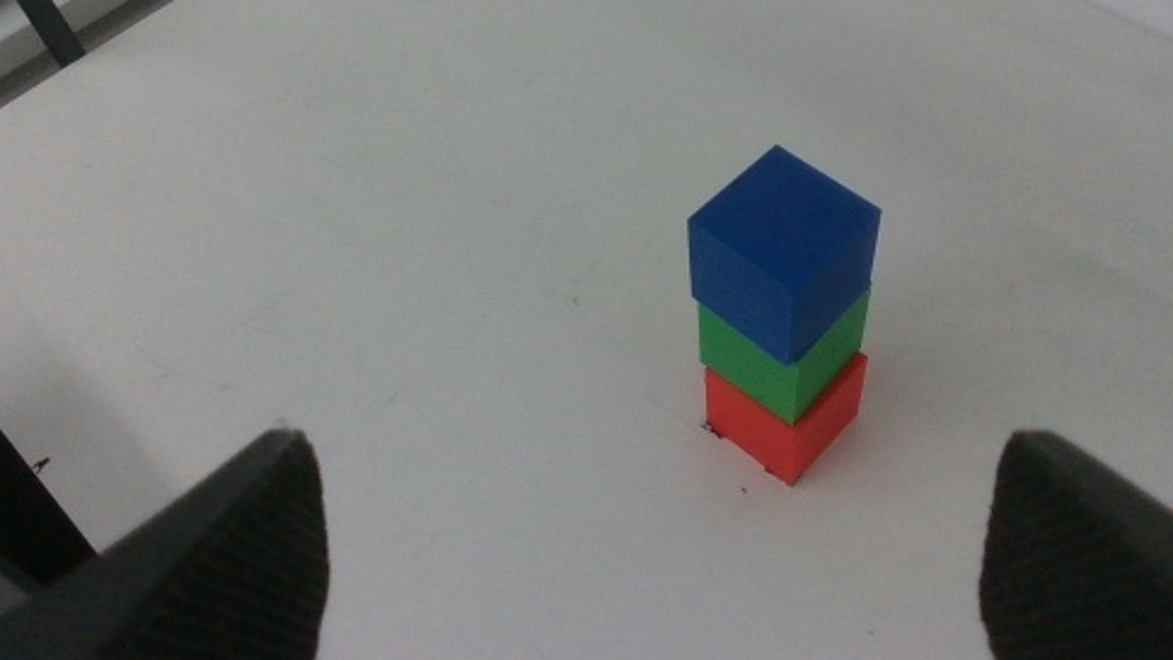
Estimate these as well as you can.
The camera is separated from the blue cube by 0.39 m.
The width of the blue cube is 0.07 m.
